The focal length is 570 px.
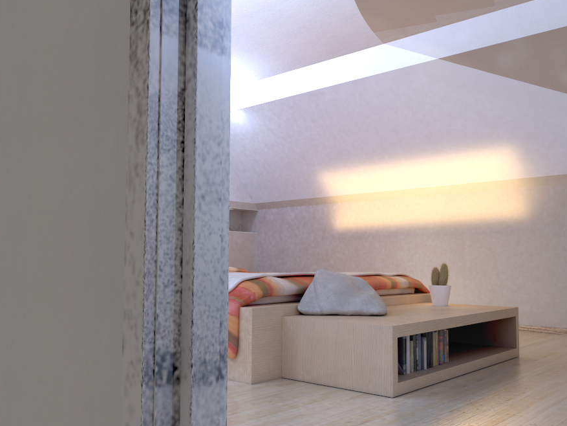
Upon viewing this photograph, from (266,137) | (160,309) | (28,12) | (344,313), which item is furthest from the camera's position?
(266,137)

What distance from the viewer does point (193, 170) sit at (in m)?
1.14

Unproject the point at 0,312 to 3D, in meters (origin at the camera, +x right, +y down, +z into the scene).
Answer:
(-0.94, 0.33, 1.90)

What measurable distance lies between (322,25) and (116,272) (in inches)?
135

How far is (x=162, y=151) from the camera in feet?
3.67

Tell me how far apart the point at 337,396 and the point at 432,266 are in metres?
3.27

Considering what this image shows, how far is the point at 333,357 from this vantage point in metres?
2.65

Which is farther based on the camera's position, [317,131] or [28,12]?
[317,131]

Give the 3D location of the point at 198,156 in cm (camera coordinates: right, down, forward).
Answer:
(-17, -11, 114)

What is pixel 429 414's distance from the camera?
2170mm

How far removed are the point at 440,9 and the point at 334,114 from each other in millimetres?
1624

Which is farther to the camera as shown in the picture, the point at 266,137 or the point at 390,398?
the point at 266,137

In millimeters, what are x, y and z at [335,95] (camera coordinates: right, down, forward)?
(482, -1092, 5357)

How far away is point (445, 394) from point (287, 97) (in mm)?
3779

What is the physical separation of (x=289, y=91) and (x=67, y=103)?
4.08m

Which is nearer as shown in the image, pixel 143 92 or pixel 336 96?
pixel 143 92

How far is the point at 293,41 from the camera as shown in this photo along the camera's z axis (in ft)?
15.5

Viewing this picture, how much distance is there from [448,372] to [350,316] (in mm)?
551

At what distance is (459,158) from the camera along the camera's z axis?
5110mm

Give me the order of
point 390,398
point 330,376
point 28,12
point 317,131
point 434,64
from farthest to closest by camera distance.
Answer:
point 317,131, point 434,64, point 330,376, point 390,398, point 28,12

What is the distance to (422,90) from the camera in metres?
4.85

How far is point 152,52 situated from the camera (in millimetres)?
1121

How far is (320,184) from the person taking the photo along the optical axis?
6.25 meters
